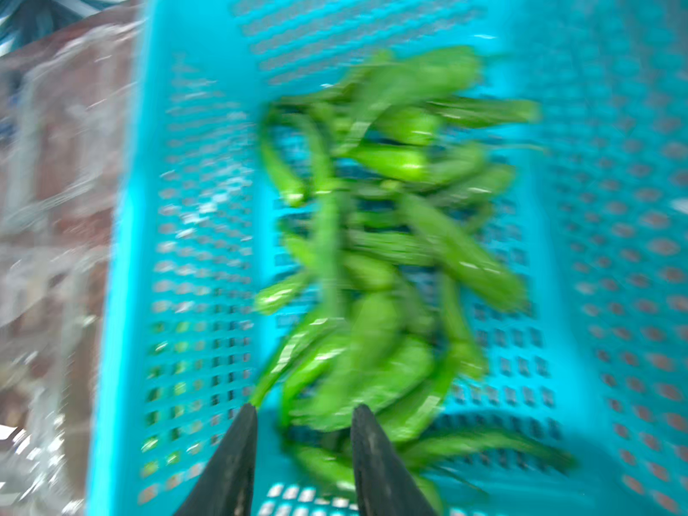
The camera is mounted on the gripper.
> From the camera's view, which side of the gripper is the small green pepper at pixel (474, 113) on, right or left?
right
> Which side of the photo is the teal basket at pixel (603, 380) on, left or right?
right
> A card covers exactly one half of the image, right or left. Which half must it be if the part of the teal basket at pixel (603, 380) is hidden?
right
